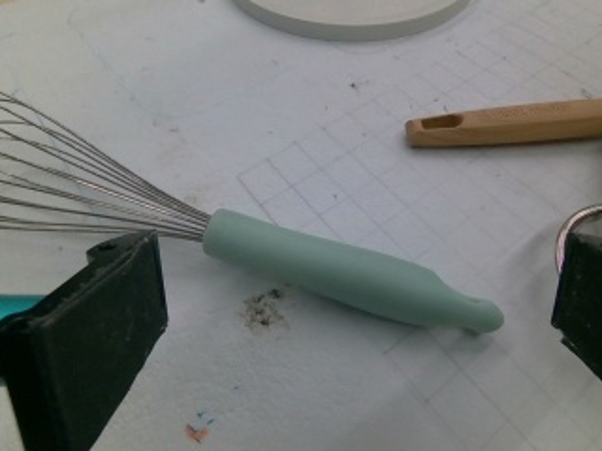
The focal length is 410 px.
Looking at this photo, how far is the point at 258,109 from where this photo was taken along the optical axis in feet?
0.82

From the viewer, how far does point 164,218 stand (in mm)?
210

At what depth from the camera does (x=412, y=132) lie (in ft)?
0.72

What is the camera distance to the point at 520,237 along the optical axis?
194 mm

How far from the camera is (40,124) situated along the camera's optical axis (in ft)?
0.82

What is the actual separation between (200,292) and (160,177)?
74 mm

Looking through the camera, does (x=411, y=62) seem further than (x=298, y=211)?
Yes

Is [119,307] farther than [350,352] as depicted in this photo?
No

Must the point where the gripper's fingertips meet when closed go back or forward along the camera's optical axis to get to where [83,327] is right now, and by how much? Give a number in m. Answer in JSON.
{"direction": "back", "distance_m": 0.048}

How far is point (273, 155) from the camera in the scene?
0.23m

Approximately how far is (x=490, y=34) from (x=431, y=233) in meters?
0.18

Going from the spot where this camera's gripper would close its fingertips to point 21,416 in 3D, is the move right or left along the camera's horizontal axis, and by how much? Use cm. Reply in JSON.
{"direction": "left", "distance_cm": 5.4}

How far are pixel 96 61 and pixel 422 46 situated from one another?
0.733ft

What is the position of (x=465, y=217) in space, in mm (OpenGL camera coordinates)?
(83, 4, -202)

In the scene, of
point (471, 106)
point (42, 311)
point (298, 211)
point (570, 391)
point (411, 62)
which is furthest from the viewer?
point (411, 62)

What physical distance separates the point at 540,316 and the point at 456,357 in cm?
4.4

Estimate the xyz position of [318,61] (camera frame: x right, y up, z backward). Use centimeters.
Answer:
(1.2, 11.0, -27.3)

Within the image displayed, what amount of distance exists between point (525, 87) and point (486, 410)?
0.654 feet

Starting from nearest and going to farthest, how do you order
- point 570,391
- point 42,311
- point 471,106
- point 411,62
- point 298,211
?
point 42,311 → point 570,391 → point 298,211 → point 471,106 → point 411,62

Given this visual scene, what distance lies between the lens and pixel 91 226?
20.9cm

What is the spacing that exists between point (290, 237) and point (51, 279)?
0.12m

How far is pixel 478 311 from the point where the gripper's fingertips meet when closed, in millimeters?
80

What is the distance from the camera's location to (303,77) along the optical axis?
0.868 ft

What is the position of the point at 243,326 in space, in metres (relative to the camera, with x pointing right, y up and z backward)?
(-0.025, -0.043, -0.178)

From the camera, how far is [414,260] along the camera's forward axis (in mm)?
190

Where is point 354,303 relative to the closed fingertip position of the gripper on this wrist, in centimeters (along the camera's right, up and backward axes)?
(0.8, -2.5, -5.5)

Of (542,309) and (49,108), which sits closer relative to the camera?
(542,309)
